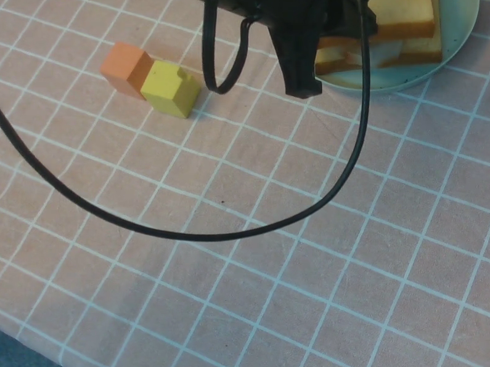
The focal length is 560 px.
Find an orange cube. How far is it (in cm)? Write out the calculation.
Pixel: (124, 69)
Edge pixels: (119, 91), (134, 46)
Apparent size = √((134 - 119)² + (91 - 46)²) = 47 px
Actual size ≈ 4.6 cm
Depth = focal length · actual size / apparent size = 560 · 4.6 / 47 = 54.8 cm
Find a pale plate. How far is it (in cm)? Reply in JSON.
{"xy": [453, 32], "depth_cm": 51.2}
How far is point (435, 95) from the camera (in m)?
0.499
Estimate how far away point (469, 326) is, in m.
0.424
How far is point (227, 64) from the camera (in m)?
0.552
